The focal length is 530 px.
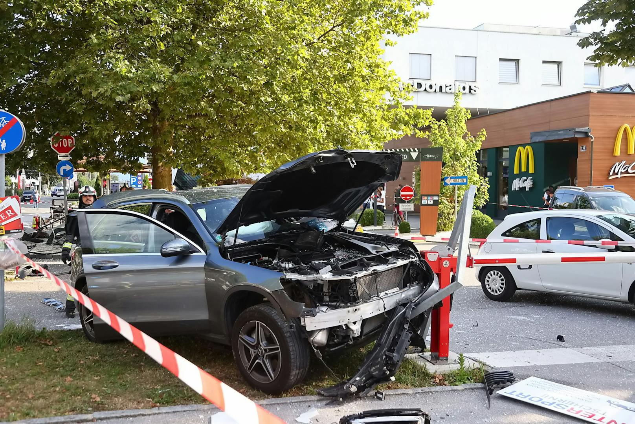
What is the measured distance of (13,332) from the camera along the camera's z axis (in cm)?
583

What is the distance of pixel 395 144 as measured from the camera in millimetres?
42375

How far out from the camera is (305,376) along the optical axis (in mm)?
4766

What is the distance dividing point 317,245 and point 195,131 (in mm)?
10285

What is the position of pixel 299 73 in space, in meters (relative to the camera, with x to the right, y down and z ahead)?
(-0.46, -3.50, 13.39)

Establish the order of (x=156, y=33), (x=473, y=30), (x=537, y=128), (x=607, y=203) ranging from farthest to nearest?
(x=473, y=30)
(x=537, y=128)
(x=607, y=203)
(x=156, y=33)

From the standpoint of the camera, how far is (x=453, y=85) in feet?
113

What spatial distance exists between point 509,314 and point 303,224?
370 centimetres

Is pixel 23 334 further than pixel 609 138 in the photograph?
No

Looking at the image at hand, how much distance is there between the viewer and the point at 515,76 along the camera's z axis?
35656mm

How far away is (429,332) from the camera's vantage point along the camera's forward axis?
21.1 feet

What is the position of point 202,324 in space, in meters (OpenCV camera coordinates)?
(-1.05, 1.03, 4.83)

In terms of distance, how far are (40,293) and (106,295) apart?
5050 millimetres

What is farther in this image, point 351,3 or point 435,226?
point 435,226

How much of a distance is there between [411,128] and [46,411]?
14.1 m

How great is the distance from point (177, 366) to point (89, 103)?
1108cm

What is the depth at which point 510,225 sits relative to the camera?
870 cm

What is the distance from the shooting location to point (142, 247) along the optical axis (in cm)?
523

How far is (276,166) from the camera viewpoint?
14.9m

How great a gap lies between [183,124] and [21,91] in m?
3.97

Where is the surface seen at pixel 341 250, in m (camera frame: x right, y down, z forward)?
(0.25, 0.40, 5.50)

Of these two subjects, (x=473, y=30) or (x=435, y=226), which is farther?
(x=473, y=30)

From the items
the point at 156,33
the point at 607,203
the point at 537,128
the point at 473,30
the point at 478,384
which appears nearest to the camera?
the point at 478,384
